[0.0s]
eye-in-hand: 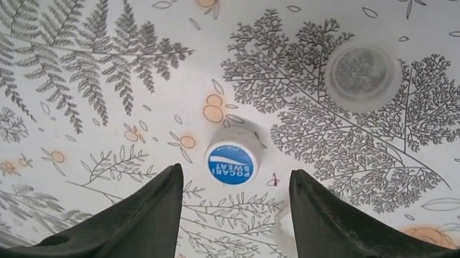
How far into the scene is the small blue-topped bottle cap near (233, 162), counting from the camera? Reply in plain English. The camera's distance to the small blue-topped bottle cap near (233, 162) comes out to 190mm.
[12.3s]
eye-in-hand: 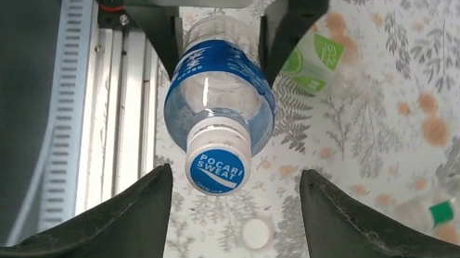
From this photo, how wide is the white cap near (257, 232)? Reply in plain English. Side to side, the width of the white cap near (257, 232) is about 37mm.
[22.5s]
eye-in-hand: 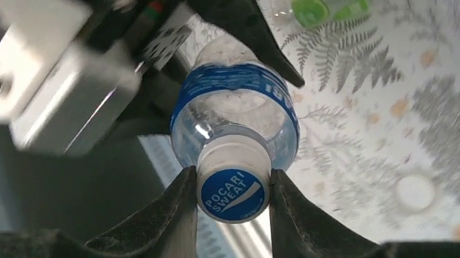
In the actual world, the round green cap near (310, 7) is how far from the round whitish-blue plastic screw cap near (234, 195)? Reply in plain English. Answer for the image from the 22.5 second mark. The segment joining the round green cap near (310, 7) and the round whitish-blue plastic screw cap near (234, 195) has a length of 298mm.
